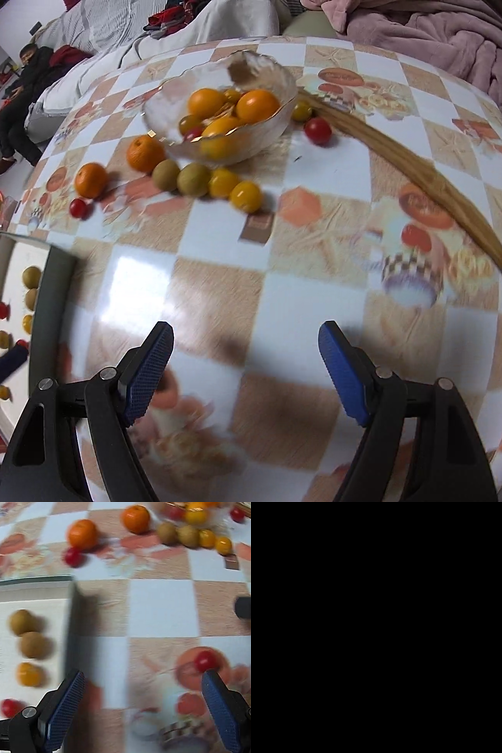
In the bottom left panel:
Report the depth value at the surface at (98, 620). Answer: 19.3cm
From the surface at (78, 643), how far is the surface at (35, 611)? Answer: 6.2cm
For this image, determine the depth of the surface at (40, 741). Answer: 6.8cm
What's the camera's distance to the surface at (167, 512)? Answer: 20.3cm
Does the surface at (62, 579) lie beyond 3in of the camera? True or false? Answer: true
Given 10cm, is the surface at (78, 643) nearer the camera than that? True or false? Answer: false
